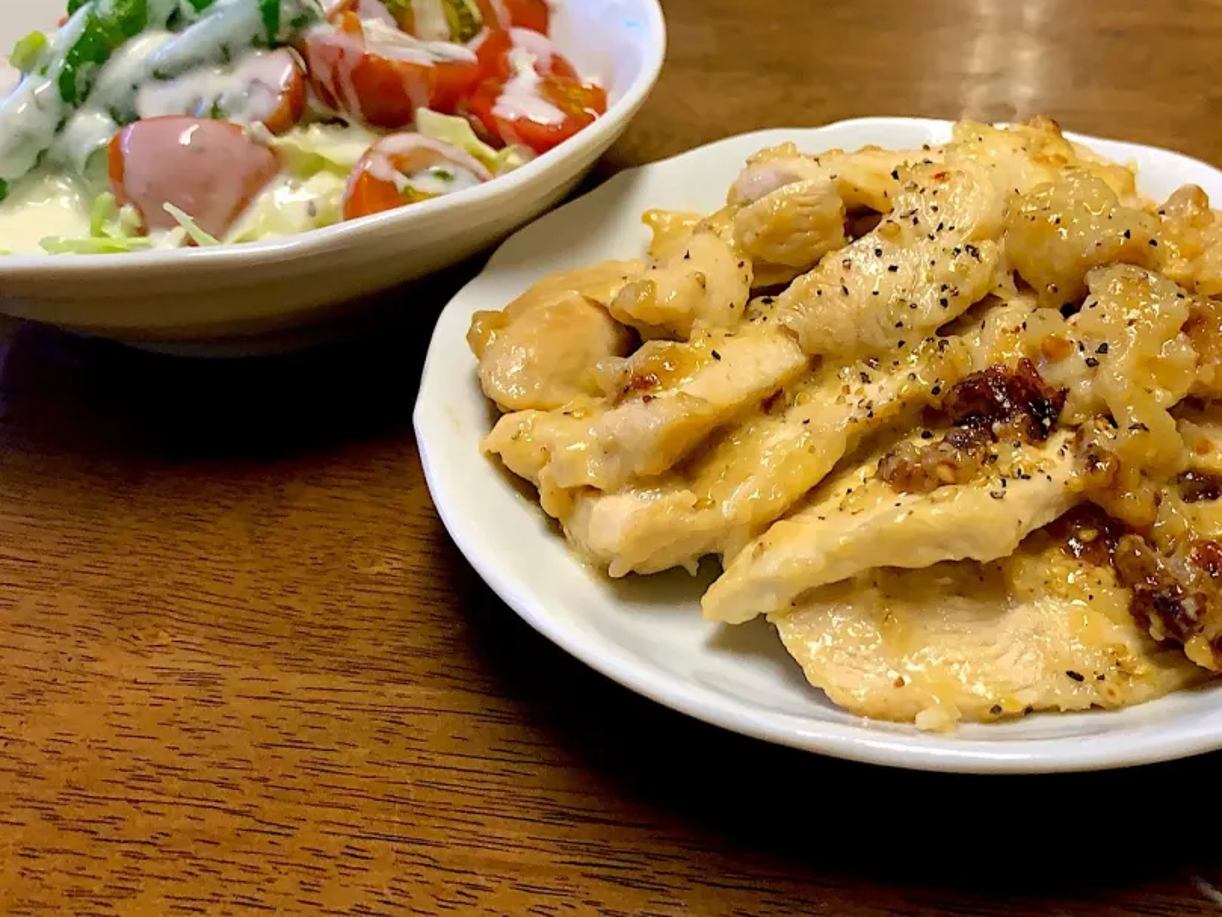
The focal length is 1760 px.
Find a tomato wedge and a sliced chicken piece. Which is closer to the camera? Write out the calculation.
Tomato wedge: at (385, 73), depth ~ 38.4 cm
Sliced chicken piece: at (979, 641), depth ~ 29.2 cm
Compare the depths: 29.2 < 38.4
Closer to the camera: sliced chicken piece
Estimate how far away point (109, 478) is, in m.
0.344
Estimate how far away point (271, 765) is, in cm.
29.4
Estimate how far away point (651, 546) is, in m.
0.300
